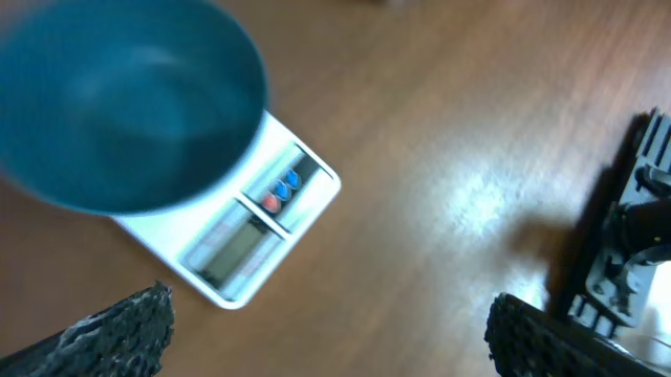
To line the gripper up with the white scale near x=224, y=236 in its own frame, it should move 0.094 m to the left and 0.090 m down.
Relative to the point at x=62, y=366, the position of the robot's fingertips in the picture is higher.
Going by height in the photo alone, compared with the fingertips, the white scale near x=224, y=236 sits higher.
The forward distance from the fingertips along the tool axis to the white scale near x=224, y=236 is 0.170 m.
